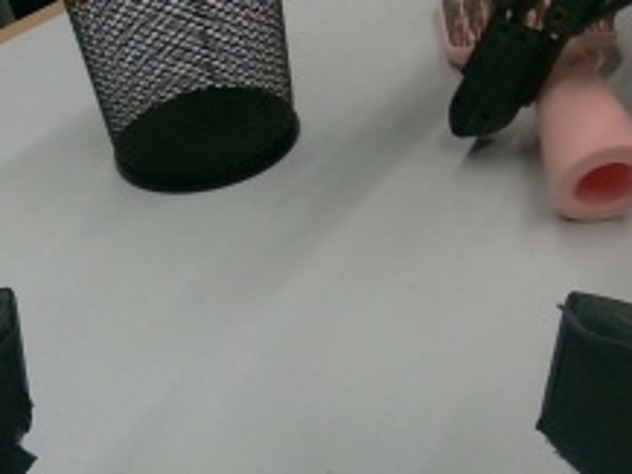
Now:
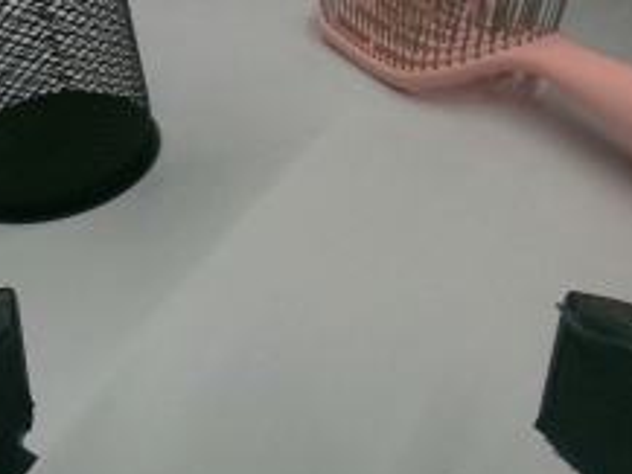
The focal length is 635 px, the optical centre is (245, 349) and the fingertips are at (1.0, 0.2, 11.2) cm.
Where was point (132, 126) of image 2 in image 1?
[274, 115]
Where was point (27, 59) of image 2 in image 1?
[193, 55]
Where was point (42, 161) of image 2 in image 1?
[196, 143]
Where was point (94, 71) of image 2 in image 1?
[247, 67]
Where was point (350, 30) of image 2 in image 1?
[460, 32]
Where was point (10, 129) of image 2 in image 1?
[171, 115]
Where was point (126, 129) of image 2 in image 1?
[269, 117]
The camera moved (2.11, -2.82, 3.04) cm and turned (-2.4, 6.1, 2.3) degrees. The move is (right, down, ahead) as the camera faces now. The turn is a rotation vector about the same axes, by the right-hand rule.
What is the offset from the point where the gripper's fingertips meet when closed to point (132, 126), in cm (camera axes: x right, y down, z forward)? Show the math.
In image 1: (274, 115)
Lens distortion: small
Without the rotation = (274, 115) rotated by (2.4, -6.1, -2.3) degrees = (196, 84)
Disparity in x = 196 - 132 = 64 px
Pixels from centre = 196 - 245 = -49 px
Depth = (focal length * move right - pixels from centre * move ahead) / disparity = (635 * 2.11 - (-49) * 3.04) / 64 = (1339.85 - (-148.96)) / 64 = 1488.81 / 64 = 23.3 cm
Right of the camera = (x - centre x) * depth / focal length = (132 - 245) * 23.3 / 635 = -4.1 cm
Down from the camera = (y - centre y) * depth / focal length = (126 - 349) * 23.3 / 635 = -8.2 cm
Offset = (right, down, depth) - fingertips = (-4.1, -8.2, 23.3) - (1.0, 0.2, 11.2) = (-5.1, -8.4, 12.1) cm
Would closing now pinch that exact spot? no
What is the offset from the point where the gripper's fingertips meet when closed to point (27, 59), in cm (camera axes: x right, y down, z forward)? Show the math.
In image 1: (193, 55)
Lens distortion: small
Without the rotation = (193, 55) rotated by (2.4, -6.1, -2.3) degrees = (109, 21)
Disparity in x = 109 - 27 = 82 px
Pixels from centre = 109 - 245 = -136 px
Depth = (focal length * move right - pixels from centre * move ahead) / disparity = (635 * 2.11 - (-136) * 3.04) / 82 = (1339.85 - (-413.44)) / 82 = 1753.29 / 82 = 21.4 cm
Right of the camera = (x - centre x) * depth / focal length = (27 - 245) * 21.4 / 635 = -7.3 cm
Down from the camera = (y - centre y) * depth / focal length = (59 - 349) * 21.4 / 635 = -9.8 cm
Offset = (right, down, depth) - fingertips = (-7.3, -9.8, 21.4) - (1.0, 0.2, 11.2) = (-8.3, -10.0, 10.2) cm
Would closing now pinch that exact spot? no
